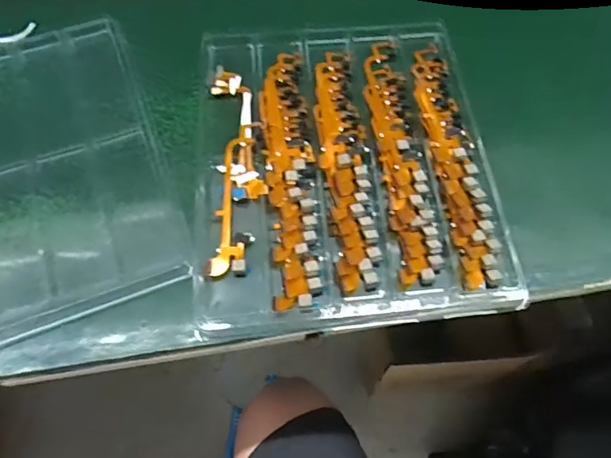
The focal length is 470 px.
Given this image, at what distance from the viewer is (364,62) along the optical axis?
0.419m

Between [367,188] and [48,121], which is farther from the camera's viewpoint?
[48,121]

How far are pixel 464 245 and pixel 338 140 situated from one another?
4.91 inches

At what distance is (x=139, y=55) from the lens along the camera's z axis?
0.432 m

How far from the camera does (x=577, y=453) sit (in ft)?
2.284

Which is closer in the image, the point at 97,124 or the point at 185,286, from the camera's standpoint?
the point at 185,286

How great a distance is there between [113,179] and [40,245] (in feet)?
0.222

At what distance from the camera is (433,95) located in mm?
397

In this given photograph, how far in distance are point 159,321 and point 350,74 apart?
25.5 centimetres

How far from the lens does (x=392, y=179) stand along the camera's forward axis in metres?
0.350

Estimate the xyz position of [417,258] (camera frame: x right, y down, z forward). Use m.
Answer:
(0.077, 0.020, 0.322)

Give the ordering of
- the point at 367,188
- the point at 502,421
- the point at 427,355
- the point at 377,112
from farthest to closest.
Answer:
the point at 427,355 > the point at 502,421 > the point at 377,112 > the point at 367,188

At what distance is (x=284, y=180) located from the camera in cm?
35.3

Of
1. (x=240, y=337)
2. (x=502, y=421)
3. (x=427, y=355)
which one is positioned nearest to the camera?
(x=240, y=337)

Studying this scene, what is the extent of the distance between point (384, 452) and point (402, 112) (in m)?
0.797

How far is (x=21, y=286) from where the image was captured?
0.322 meters

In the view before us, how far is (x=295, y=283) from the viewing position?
0.318m

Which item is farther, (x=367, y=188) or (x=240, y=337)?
(x=367, y=188)

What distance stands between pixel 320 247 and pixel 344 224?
0.93 inches

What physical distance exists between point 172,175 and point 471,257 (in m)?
0.230

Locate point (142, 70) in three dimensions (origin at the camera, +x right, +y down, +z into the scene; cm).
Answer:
(-14.2, -13.8, 42.4)

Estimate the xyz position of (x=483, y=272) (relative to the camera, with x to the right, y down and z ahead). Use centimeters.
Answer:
(12.2, 3.0, 31.8)

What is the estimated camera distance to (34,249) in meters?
0.338
